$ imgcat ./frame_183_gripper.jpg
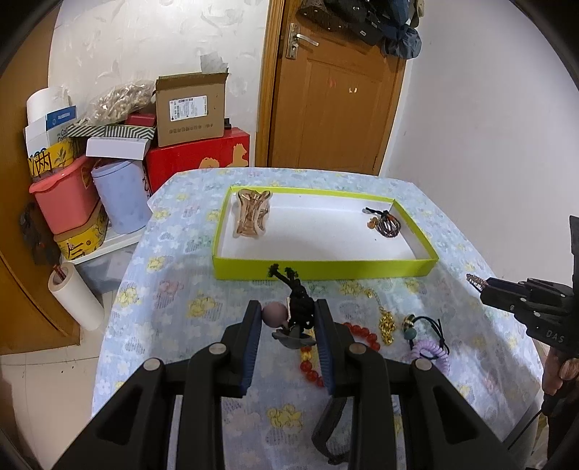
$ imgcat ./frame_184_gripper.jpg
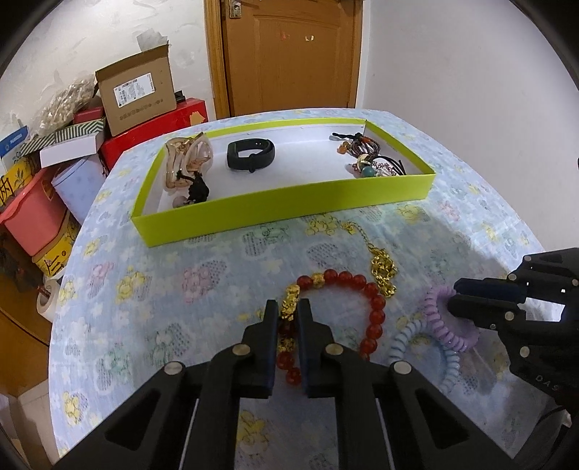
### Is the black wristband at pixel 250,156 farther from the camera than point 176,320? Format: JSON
{"value": true}

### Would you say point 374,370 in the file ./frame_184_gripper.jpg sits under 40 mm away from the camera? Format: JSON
{"value": false}

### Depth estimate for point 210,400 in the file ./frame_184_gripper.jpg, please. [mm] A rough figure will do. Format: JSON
{"value_mm": 52}

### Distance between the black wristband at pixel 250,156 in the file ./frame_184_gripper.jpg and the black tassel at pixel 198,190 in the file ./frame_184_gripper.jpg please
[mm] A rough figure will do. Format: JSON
{"value_mm": 68}

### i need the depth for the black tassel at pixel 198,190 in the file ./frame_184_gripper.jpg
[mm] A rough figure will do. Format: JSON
{"value_mm": 177}

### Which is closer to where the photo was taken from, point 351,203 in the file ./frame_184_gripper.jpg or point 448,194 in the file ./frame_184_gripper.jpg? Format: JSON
{"value": "point 351,203 in the file ./frame_184_gripper.jpg"}

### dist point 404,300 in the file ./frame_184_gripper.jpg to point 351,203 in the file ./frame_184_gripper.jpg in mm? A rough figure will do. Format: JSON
{"value_mm": 91}

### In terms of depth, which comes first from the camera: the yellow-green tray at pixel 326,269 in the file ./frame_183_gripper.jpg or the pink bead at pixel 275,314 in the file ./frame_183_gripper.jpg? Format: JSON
{"value": "pink bead"}

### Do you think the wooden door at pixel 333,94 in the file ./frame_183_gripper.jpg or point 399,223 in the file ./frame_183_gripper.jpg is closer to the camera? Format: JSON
{"value": "point 399,223 in the file ./frame_183_gripper.jpg"}

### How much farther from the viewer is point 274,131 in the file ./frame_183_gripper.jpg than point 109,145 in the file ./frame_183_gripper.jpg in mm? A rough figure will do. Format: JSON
{"value_mm": 467}

